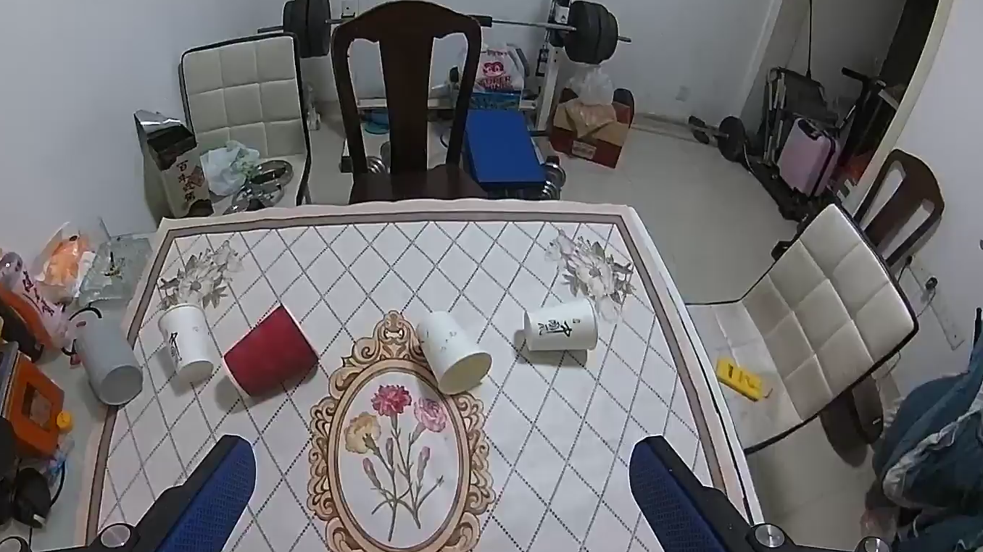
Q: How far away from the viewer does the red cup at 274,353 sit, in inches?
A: 20.0 in
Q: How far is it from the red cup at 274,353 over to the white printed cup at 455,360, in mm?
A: 217 mm
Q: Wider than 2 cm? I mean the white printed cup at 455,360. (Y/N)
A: Y
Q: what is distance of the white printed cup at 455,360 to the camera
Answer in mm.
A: 512 mm
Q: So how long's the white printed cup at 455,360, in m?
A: 0.104 m
